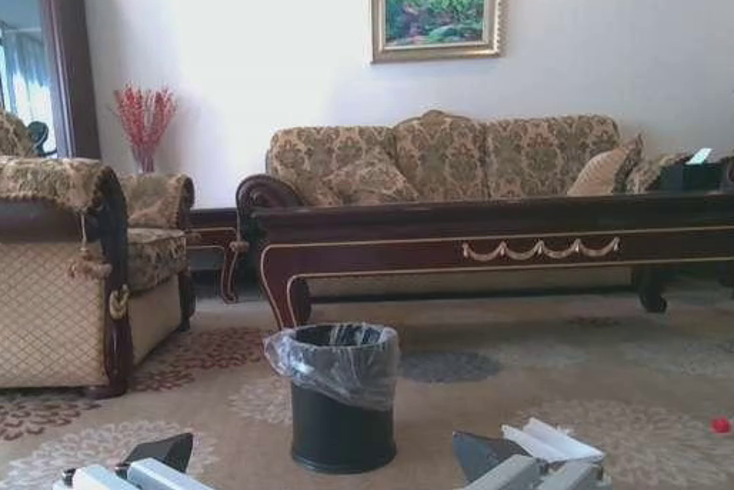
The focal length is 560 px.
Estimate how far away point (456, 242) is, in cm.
167.6
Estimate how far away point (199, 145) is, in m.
3.70
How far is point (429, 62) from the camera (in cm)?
352.6
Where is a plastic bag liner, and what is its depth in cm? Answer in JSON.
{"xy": [347, 363], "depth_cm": 107.5}
